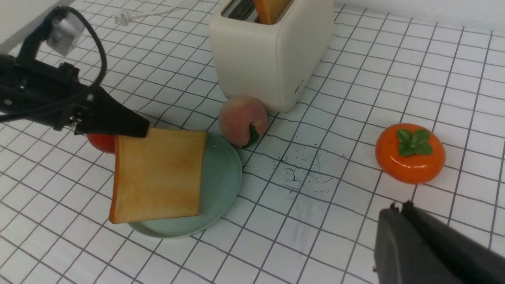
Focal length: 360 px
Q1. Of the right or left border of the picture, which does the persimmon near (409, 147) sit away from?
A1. left

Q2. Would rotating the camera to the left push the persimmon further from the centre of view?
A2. yes

